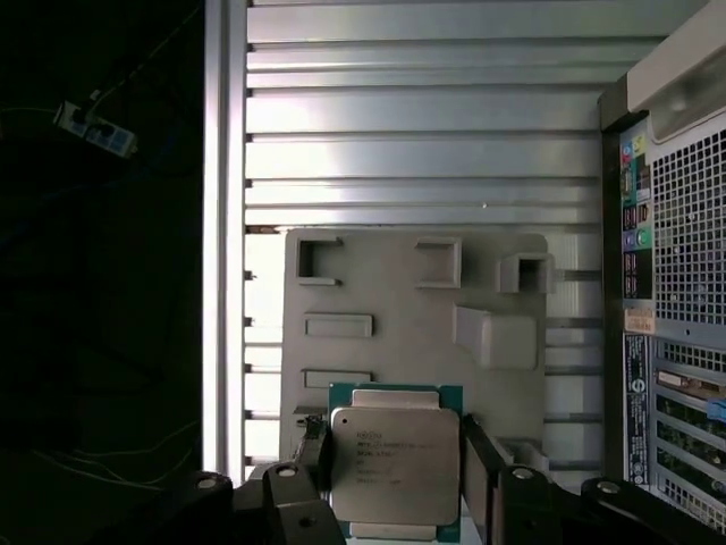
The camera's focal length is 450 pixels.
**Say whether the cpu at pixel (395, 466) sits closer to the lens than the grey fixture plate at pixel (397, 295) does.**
yep

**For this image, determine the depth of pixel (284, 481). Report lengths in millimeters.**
105 millimeters

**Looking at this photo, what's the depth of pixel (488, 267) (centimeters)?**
37.2 centimeters

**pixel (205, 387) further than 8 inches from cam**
yep

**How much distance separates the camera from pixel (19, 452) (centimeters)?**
124.1 centimeters

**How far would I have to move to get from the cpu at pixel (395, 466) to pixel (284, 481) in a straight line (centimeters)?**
5.3 centimeters

